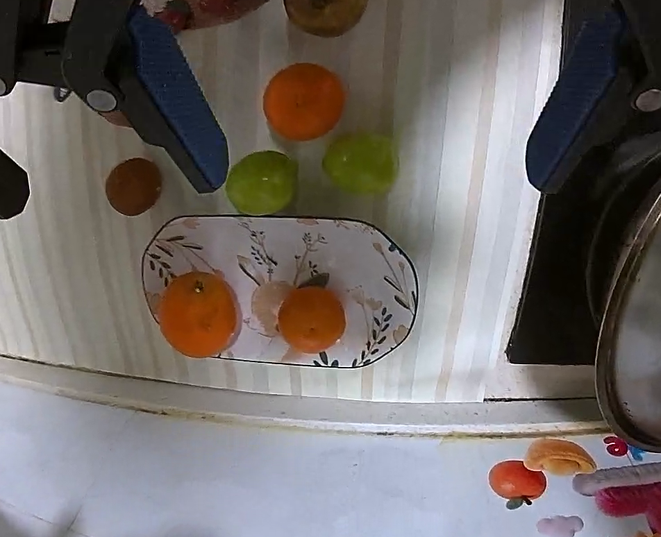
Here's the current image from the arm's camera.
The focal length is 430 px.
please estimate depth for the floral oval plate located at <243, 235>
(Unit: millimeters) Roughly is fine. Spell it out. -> four hundred millimetres
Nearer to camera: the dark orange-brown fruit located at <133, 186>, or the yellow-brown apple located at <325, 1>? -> the yellow-brown apple
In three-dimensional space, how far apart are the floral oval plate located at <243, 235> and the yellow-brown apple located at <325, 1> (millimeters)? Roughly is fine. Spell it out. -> two hundred twenty-four millimetres
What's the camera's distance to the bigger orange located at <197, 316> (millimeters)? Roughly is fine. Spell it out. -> three hundred sixty-six millimetres
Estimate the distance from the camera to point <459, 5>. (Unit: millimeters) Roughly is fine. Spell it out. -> three hundred two millimetres
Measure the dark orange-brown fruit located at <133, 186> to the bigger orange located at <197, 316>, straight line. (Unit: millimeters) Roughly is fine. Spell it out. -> one hundred thirty-three millimetres
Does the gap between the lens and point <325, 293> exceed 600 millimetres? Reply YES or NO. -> NO
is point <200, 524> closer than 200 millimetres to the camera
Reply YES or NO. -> NO
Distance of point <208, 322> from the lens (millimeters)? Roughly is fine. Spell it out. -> three hundred seventy millimetres
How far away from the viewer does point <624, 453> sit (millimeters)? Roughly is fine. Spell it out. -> three hundred seventy-two millimetres
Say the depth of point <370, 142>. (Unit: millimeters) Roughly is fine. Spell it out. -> three hundred twenty-six millimetres
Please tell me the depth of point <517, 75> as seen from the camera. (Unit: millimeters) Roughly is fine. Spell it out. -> three hundred nineteen millimetres
